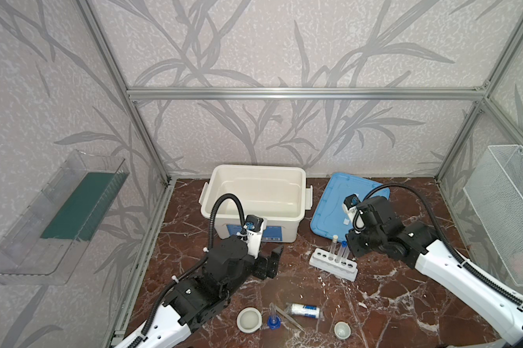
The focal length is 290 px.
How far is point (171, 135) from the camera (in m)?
1.124
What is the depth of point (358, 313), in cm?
87.8
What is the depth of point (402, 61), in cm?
91.6
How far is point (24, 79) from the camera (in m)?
0.621
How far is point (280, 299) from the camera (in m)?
0.908
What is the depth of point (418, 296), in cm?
91.4
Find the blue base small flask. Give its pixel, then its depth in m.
(274, 322), 0.859 m
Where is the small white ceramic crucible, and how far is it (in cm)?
(342, 329), 83.8 cm
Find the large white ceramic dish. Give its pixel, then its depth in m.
(249, 320), 0.852 m
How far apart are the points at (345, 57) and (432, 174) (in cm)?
67.9
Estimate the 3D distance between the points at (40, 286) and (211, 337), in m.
0.435
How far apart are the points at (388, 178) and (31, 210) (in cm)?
117.7
